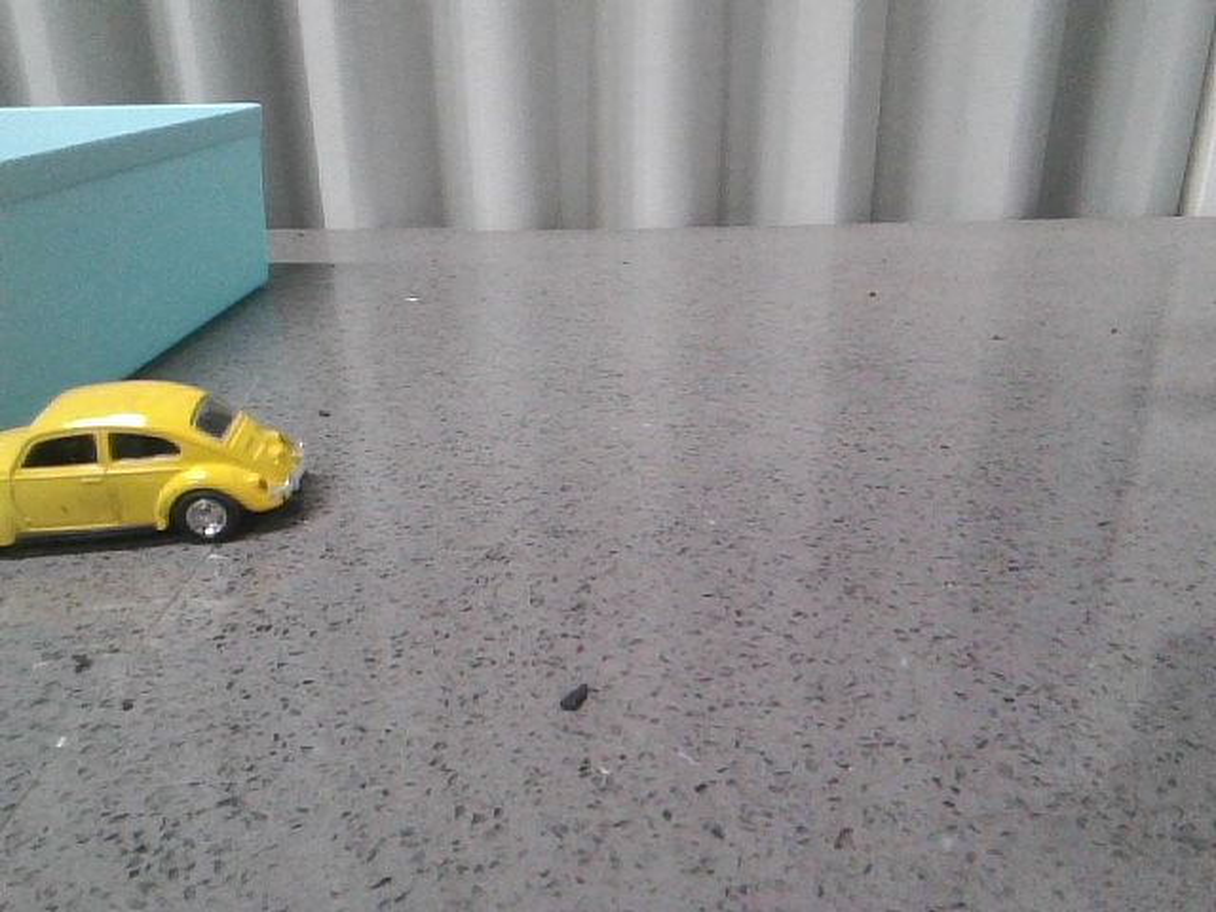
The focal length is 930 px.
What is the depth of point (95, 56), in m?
0.709
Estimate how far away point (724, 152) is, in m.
0.784
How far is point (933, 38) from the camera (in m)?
0.722
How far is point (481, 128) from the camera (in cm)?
69.6
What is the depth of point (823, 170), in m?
0.703
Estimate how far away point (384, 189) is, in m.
0.736
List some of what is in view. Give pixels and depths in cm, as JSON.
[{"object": "grey pleated curtain", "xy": [377, 113], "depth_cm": 71.8}]
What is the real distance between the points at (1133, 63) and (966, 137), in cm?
12.7
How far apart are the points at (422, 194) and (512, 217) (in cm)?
10.6
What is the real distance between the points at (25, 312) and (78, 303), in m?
0.035
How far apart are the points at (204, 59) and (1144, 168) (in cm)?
70.3
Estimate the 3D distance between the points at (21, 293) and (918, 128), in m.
0.651
